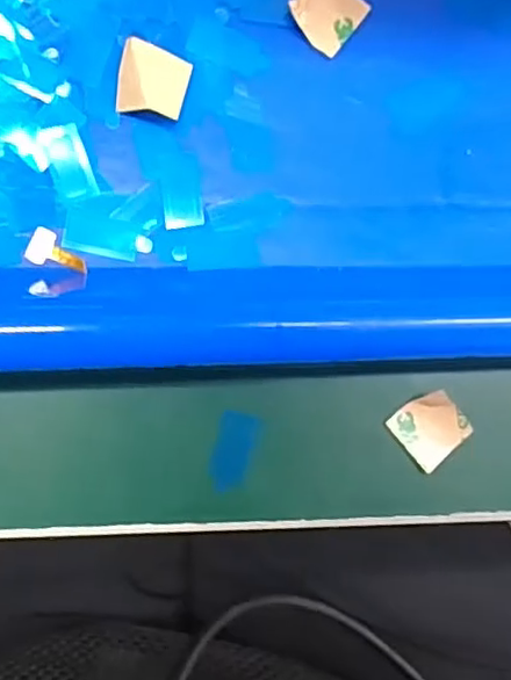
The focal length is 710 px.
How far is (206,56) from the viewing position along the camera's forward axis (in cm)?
15.1

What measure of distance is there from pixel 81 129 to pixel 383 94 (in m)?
0.066

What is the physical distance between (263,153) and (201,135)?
0.014 metres

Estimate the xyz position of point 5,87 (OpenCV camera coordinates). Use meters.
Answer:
(-0.050, -0.050, 0.141)

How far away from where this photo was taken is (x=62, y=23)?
0.145m

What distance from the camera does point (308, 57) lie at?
0.156m

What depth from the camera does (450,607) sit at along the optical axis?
12.16 inches

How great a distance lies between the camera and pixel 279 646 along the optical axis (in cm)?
30.0

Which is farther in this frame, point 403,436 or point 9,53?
point 403,436

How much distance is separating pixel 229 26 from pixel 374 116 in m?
0.037

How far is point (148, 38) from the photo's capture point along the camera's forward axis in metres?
0.148

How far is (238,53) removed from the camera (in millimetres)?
153

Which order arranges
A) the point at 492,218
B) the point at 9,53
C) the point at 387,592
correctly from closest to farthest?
the point at 9,53, the point at 492,218, the point at 387,592

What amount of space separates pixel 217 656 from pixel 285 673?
1.18 inches

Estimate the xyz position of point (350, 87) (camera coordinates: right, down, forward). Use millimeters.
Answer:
(20, -55, 158)

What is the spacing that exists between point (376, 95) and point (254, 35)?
0.096 ft

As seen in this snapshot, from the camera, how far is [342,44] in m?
0.157

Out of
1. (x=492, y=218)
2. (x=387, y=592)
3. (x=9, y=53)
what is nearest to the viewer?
(x=9, y=53)

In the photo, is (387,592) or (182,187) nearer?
(182,187)

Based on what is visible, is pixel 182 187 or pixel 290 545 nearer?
pixel 182 187

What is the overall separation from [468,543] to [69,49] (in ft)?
0.858

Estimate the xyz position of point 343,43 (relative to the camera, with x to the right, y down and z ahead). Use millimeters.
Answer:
(19, -64, 157)

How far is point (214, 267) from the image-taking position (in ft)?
0.491
